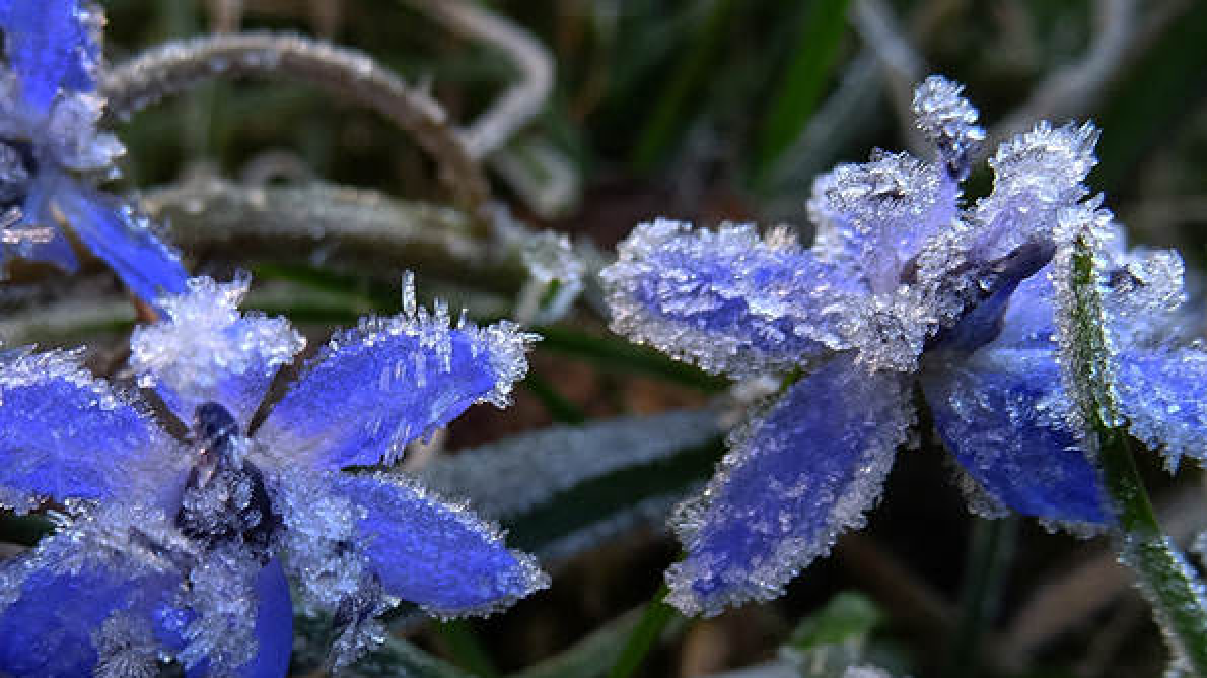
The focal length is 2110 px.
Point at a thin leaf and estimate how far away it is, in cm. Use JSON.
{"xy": [627, 662], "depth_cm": 11.0}
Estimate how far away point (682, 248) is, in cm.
9.5
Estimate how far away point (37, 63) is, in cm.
10.4
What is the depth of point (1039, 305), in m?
0.095
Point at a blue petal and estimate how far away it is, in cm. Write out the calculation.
Pixel: (390, 388)
Opposite edges: (258, 441), (524, 335)
Span in the image = sqrt((524 - 258)**2 + (441 - 335)**2) = 286 px
Physical span ~ 1.2 cm
Distance = focal length * physical span / span in the image = 2110 * 1.2 / 286 = 8.9 cm
